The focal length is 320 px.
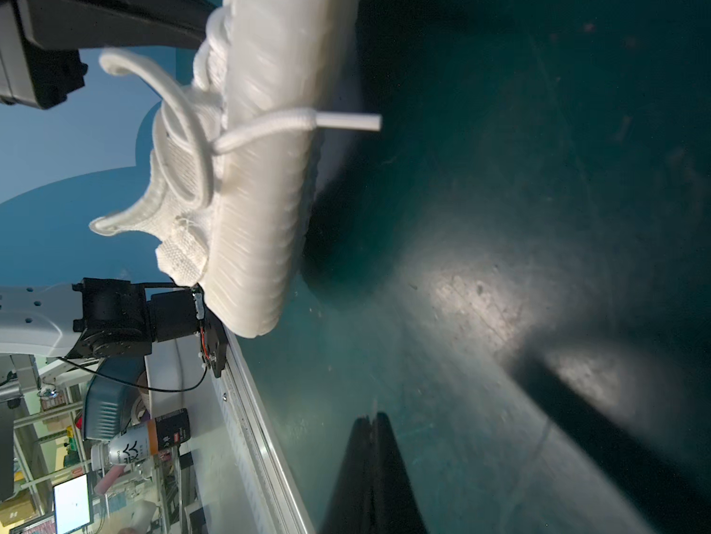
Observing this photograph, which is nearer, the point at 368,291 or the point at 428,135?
the point at 428,135

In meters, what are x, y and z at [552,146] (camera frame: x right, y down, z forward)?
(0.055, -0.031, 0.085)

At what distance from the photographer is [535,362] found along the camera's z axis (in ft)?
0.32

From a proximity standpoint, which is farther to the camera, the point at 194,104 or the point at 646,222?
the point at 194,104

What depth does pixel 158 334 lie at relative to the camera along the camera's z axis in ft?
1.42

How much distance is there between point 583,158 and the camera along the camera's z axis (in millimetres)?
79

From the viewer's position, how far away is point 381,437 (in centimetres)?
7.9

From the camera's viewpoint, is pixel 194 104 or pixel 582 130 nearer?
pixel 582 130

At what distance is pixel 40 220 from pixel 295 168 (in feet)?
2.40

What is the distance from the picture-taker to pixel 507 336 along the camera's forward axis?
103 millimetres

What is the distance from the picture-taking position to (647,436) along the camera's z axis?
77 mm

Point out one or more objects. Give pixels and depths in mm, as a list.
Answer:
- shoe [262,186]: 112 mm

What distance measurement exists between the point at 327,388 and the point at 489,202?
6.02 inches

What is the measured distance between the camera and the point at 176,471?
8.8 cm

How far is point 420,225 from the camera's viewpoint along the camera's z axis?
0.13 m

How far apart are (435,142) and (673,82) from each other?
0.06 meters

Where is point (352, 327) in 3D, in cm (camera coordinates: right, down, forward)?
(-0.1, 3.0, 17.5)
